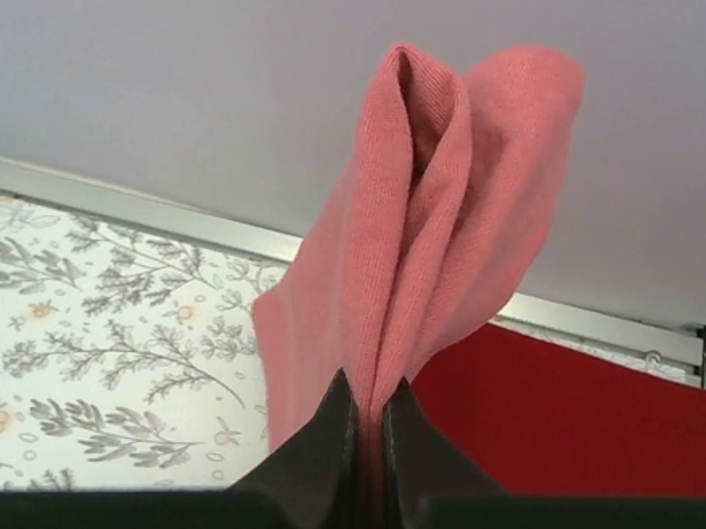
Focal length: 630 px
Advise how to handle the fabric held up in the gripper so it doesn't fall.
Keep a firm, steady grip.
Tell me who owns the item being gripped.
Can't tell from the photo.
Order the point at (673,396) and the bunched pink cloth at (418,245) by distance to the camera: which is closest?
the bunched pink cloth at (418,245)
Let me check the distance from the point at (158,253) to the bunched pink cloth at (418,245).
35.5 centimetres
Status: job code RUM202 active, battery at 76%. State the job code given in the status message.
The job code is RUM202.
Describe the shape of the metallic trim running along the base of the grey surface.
A long, straight, narrow strip.
